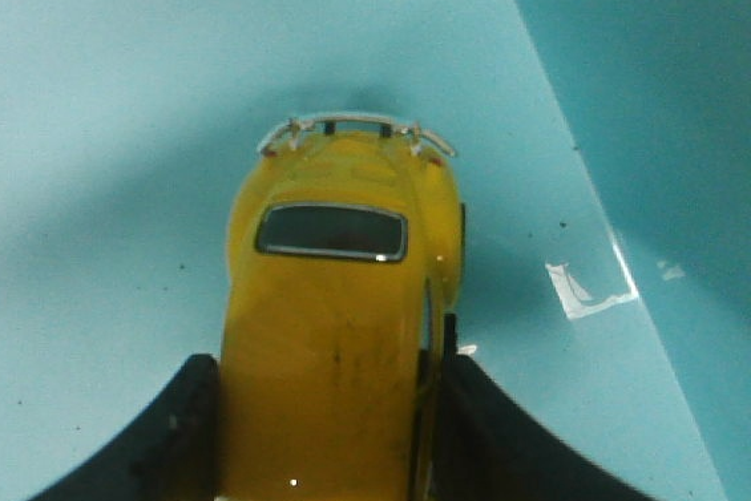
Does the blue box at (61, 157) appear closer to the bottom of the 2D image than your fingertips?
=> no
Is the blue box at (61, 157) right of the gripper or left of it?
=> left
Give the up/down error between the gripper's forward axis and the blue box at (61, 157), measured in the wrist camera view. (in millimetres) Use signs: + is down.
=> -35
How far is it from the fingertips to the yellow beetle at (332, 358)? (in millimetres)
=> 23
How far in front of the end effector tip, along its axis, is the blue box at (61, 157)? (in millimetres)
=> 70
